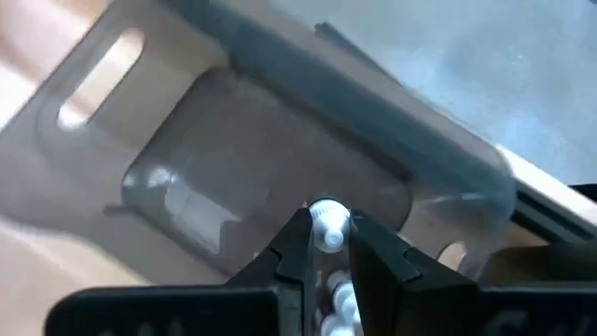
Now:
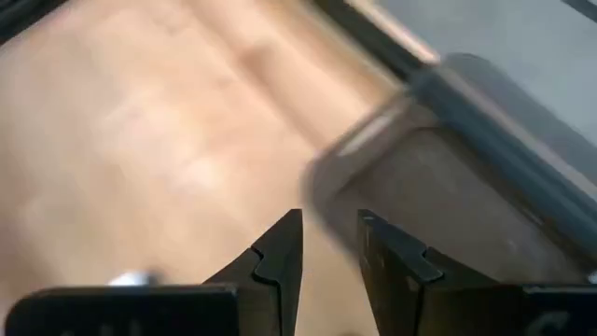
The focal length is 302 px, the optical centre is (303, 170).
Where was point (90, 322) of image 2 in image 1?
on the gripper
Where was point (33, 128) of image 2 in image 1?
out of view
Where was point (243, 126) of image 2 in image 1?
out of view
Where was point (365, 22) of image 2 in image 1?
out of view
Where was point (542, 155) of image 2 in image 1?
[340, 71]
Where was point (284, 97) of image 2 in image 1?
[39, 71]
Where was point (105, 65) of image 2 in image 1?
out of view
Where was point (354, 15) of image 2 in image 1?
out of view
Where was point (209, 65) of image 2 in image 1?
out of view
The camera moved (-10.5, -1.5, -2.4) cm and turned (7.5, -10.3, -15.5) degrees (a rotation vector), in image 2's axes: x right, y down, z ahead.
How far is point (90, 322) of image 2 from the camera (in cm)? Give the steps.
In image 1: it moves with the camera, so can't triangulate
Depth by eye ≈ 3.6 cm
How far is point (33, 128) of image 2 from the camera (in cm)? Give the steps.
In image 1: out of view, so can't triangulate
Depth by eye ≈ 27.9 cm
